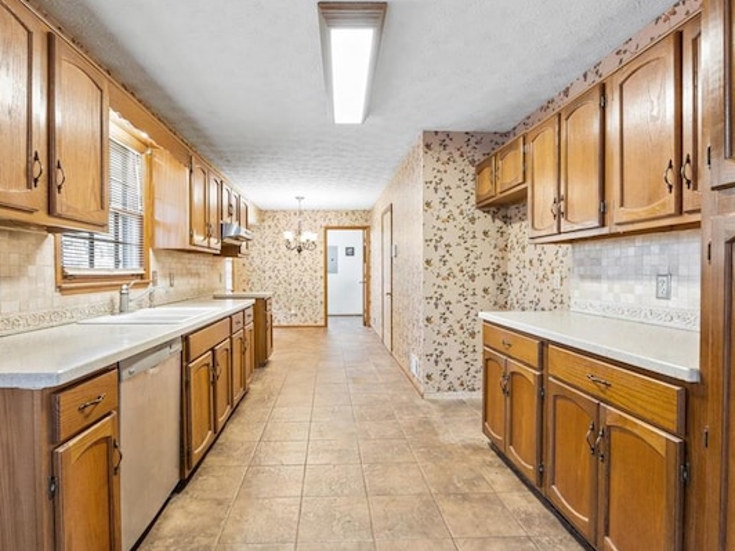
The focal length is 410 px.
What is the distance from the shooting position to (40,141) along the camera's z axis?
4.79 ft

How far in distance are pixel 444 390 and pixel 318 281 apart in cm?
464

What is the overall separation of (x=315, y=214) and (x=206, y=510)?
6398 millimetres

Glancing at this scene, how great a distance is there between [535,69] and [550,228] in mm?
993

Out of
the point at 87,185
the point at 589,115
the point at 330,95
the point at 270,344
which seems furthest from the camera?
the point at 270,344

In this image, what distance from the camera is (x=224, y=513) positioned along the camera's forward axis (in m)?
1.95

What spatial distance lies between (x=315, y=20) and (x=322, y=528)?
2.38 metres

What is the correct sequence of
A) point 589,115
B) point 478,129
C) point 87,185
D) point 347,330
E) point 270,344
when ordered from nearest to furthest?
1. point 87,185
2. point 589,115
3. point 478,129
4. point 270,344
5. point 347,330

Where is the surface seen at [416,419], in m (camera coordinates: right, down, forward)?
(0.37, 1.12, 3.23)

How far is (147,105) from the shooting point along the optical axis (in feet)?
9.44

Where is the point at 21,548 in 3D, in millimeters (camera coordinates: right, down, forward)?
(-971, 767, 1094)

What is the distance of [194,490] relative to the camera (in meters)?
2.13

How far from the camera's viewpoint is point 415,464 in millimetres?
2489

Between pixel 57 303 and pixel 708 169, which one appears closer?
pixel 708 169

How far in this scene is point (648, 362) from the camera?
1384 mm

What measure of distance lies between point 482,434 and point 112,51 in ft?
10.8

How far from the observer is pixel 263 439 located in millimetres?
2801

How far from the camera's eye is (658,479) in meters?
1.37

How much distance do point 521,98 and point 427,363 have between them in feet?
7.44

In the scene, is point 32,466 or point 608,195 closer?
point 32,466

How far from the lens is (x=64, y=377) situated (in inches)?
43.9

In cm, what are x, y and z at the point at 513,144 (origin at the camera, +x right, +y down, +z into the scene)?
(104, -94, 301)

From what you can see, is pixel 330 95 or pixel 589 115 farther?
pixel 330 95
